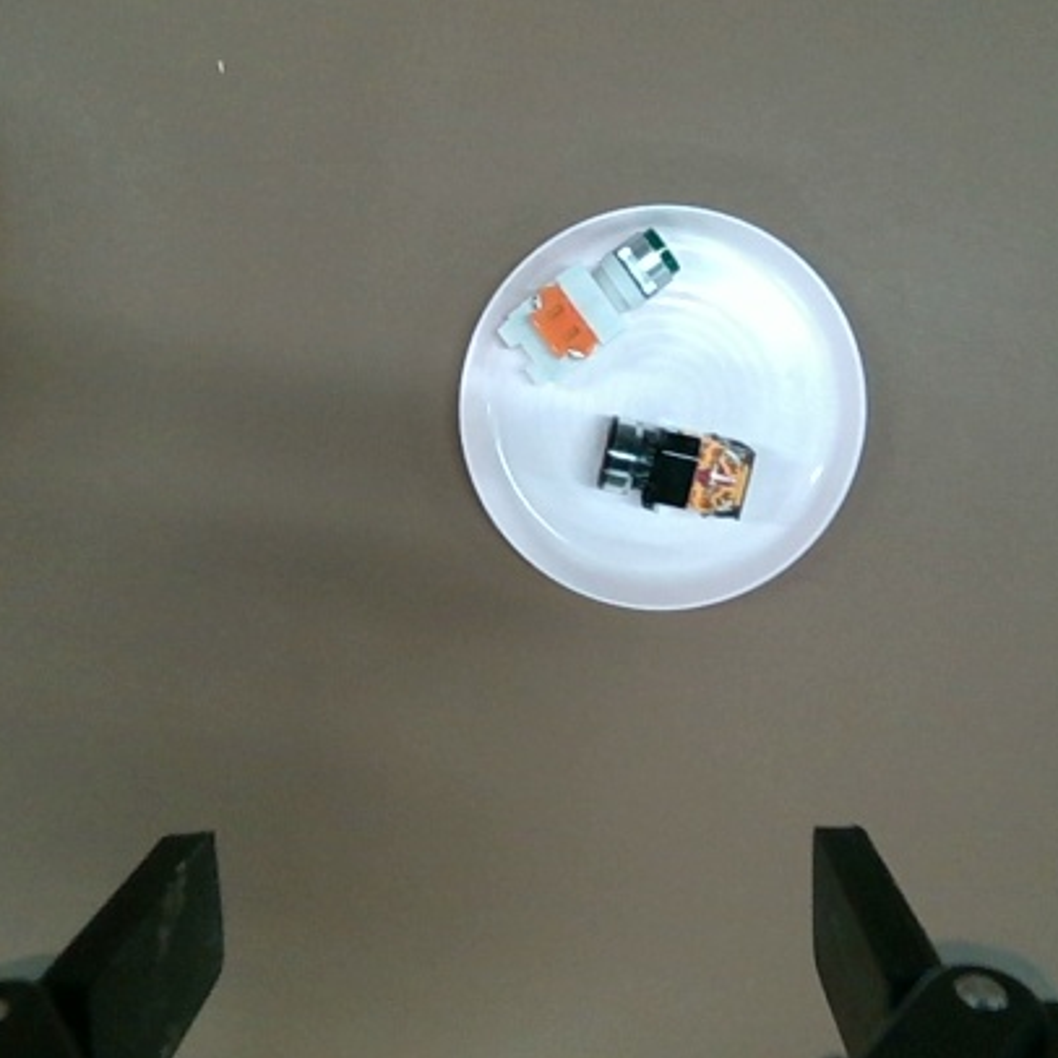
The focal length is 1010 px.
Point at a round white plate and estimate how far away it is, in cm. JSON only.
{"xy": [741, 353], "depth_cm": 46.4}
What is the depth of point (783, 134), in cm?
45.4
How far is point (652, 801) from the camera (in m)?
0.501
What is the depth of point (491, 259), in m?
0.467
